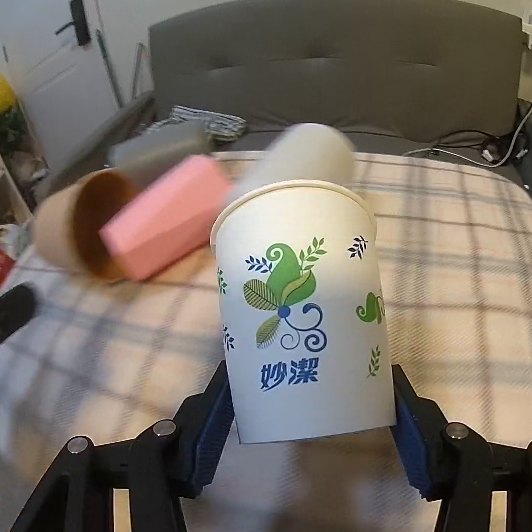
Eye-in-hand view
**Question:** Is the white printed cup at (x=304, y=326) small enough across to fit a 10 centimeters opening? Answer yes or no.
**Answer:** yes

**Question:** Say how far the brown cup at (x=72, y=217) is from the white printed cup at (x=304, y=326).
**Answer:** 19.2 centimeters

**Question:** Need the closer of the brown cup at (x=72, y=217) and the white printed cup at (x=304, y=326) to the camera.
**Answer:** the white printed cup

